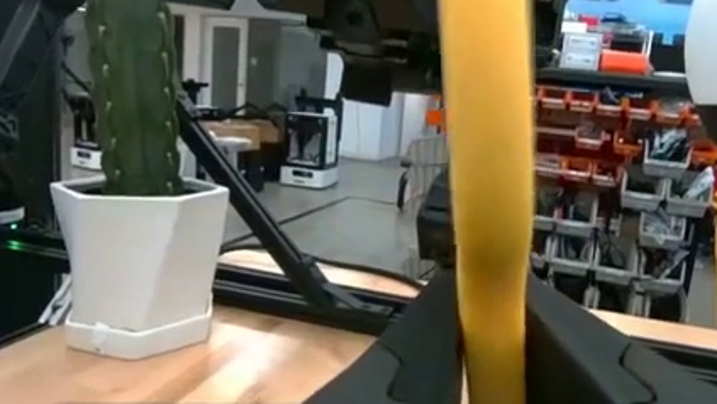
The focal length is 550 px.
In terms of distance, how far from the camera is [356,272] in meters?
0.744

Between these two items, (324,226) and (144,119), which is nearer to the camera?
(144,119)

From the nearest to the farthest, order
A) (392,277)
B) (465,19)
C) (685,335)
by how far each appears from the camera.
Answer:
(465,19), (685,335), (392,277)

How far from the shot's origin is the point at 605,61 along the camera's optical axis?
1896 mm

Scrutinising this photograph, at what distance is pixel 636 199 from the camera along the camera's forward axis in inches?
73.26

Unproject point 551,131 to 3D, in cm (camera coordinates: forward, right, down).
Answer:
(206.2, 76.0, -27.6)

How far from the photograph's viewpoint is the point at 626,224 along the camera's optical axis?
1.944m

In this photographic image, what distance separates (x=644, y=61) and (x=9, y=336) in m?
2.013

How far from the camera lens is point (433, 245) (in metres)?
0.526

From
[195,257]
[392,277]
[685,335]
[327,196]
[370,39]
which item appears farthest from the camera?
[327,196]

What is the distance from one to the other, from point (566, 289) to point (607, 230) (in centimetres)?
27.4

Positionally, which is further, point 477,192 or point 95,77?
point 95,77

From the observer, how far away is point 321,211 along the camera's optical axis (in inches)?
182.08

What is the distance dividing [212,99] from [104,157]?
5.412 m

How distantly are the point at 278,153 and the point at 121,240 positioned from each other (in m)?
5.022

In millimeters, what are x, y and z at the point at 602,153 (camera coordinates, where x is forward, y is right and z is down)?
(1958, 922, -182)

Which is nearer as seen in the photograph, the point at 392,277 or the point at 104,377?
the point at 104,377

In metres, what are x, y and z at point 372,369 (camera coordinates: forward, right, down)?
(0.066, 0.002, 0.020)

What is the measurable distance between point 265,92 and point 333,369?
5415 mm

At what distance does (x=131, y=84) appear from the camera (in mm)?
485

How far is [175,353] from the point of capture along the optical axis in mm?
508

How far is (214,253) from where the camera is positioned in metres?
0.531

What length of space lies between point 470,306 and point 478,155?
24mm
